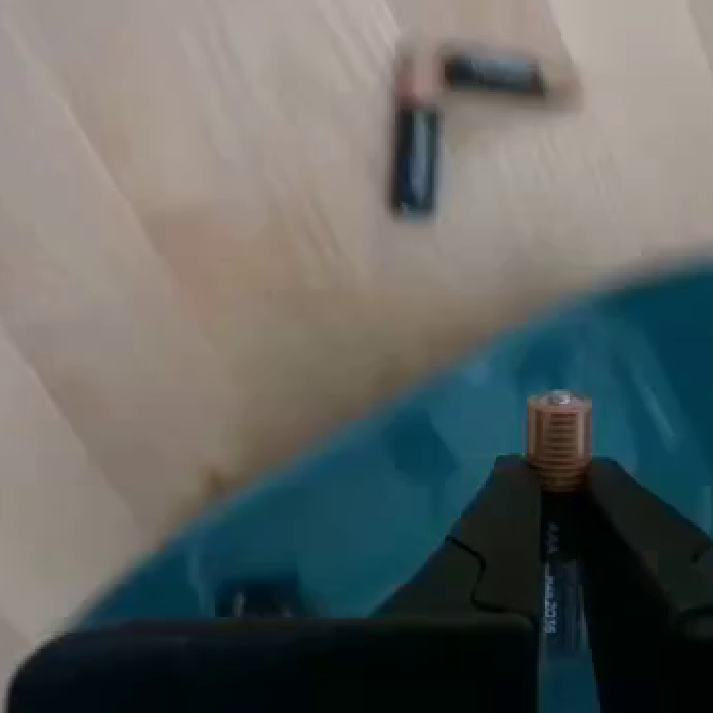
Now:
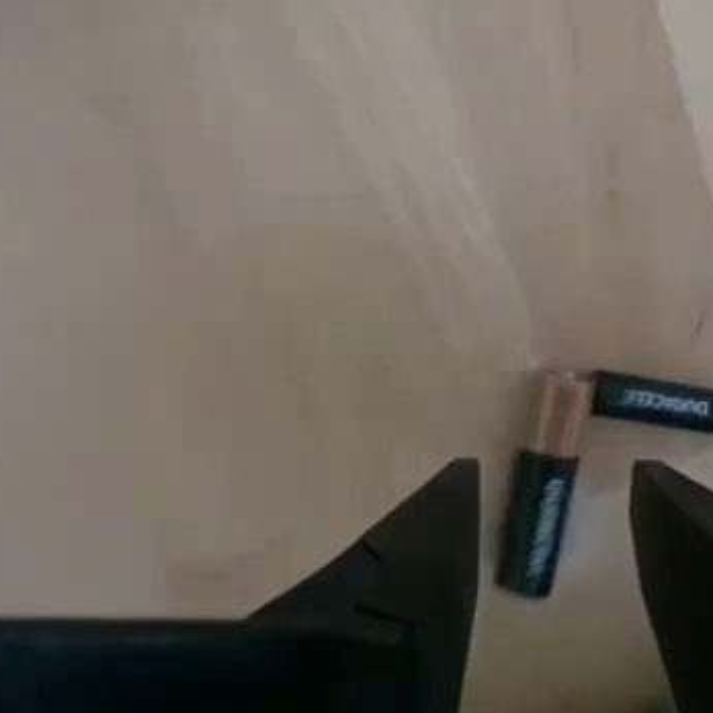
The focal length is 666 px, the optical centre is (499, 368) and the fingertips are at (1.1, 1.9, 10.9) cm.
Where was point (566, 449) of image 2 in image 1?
[428, 102]
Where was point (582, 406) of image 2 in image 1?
[437, 73]
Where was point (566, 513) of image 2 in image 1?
[435, 157]
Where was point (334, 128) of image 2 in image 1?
out of view
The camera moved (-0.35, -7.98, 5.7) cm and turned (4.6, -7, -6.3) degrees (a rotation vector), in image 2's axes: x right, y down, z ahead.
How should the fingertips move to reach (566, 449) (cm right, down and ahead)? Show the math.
Same point in image 1: (428, 102)
Lens distortion: small
Without the rotation = (428, 102) rotated by (-4.6, 7, 6.3) degrees = (536, 161)
Disparity in y = 161 − 449 = -288 px
Pixels from centre = 161 − 368 = -207 px
Depth = (focal length × move down − pixels from centre × move ahead) ÷ disparity = (666 × (-7.98) − (-207) × 5.7) ÷ (-288) = (-5314.68 − (-1179.9)) ÷ (-288) = -4134.78 ÷ (-288) = 14.4 cm
Right of the camera = (x − centre x) × depth ÷ focal length = (566 − 499) × 14.4 ÷ 666 = 1.4 cm
Down from the camera = (y − centre y) × depth ÷ focal length = (449 − 368) × 14.4 ÷ 666 = 1.8 cm
From the fingertips = (right, down, depth) − fingertips = (1.4, 1.8, 14.4) − (1.1, 1.9, 10.9) = (0.3, -0.1, 3.5) cm
Would closing now pinch that exact spot? no
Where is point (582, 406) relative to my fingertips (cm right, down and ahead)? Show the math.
Same point in image 1: (437, 73)
Lens distortion: small
Without the rotation = (437, 73) rotated by (-4.6, 7, 6.3) degrees = (548, 135)
Disparity in y = 135 − 406 = -271 px
Pixels from centre = 135 − 368 = -233 px
Depth = (focal length × move down − pixels from centre × move ahead) ÷ disparity = (666 × (-7.98) − (-233) × 5.7) ÷ (-271) = (-5314.68 − (-1328.1)) ÷ (-271) = -3986.58 ÷ (-271) = 14.7 cm
Right of the camera = (x − centre x) × depth ÷ focal length = (582 − 499) × 14.7 ÷ 666 = 1.8 cm
Down from the camera = (y − centre y) × depth ÷ focal length = (406 − 368) × 14.7 ÷ 666 = 0.8 cm
From the fingertips = (right, down, depth) − fingertips = (1.8, 0.8, 14.7) − (1.1, 1.9, 10.9) = (0.7, -1.1, 3.8) cm
Would closing now pinch that exact spot? no
